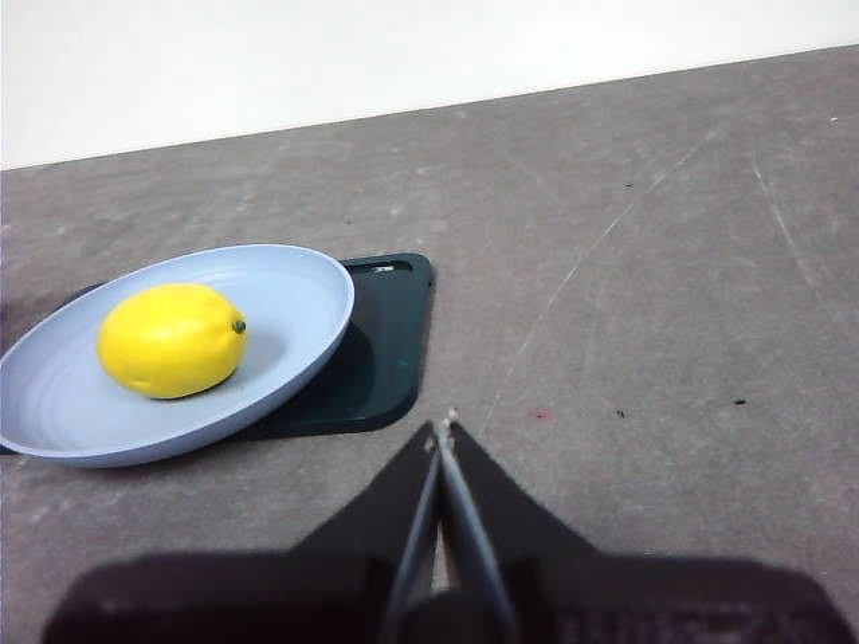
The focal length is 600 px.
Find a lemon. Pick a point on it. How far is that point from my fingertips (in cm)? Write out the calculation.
Where the fingertips would meet: pixel (445, 465), depth ≈ 12.3 cm
Lemon: pixel (171, 341), depth ≈ 29.9 cm
Forward = object depth − fingertip depth = 29.9 − 12.3 = 17.6 cm
Right of the fingertips ≈ -13.3 cm
Down from the fingertips ≈ -1.9 cm
Straight-line distance = √(forward² + right² + down²) = √(17.6² + (-13.3)² + (-1.9)²) = 22.1 cm
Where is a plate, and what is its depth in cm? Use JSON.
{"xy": [63, 409], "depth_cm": 32.7}
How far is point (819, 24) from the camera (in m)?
0.66
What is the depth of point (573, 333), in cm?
33.3
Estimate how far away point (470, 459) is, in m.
0.11
